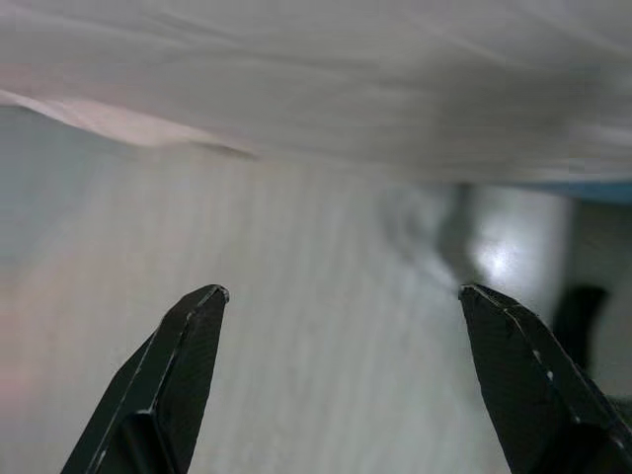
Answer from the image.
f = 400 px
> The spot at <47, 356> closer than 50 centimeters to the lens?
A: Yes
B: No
B
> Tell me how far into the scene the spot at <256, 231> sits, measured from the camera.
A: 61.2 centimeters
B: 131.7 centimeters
A
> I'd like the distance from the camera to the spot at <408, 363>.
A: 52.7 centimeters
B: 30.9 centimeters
A
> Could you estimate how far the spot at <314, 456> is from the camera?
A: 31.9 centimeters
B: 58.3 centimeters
B
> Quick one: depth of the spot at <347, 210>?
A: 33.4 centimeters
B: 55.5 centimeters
B
